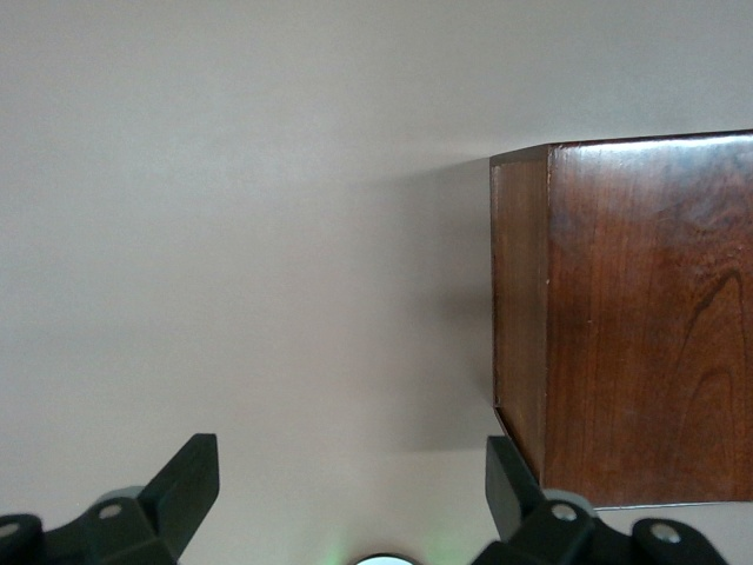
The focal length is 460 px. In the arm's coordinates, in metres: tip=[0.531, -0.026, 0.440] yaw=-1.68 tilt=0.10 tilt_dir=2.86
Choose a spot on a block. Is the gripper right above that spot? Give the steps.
Block: at (624, 236)
Where the gripper would land: (378, 271)
Gap right in the image: about 0.212 m
Gap up in the image: about 0.058 m
Image right, in the arm's axes = (cos(yaw), sin(yaw)) = (cos(-1.68), sin(-1.68)) = (-0.109, -0.994)
Image up, in the arm's axes = (-sin(yaw), cos(yaw)) = (0.994, -0.109)
Move = gap right * image right + gap up * image up = 0.212 * (-0.109, -0.994) + 0.058 * (0.994, -0.109) = (0.035, -0.217) m
New position = tip + move = (0.531, -0.026) + (0.035, -0.217) = (0.566, -0.243) m
Distance to move = sqrt(0.035^2 + (-0.217)^2) = 0.220 m
Lined up (within 0.02 m)? 0.220 >= 0.02, so no
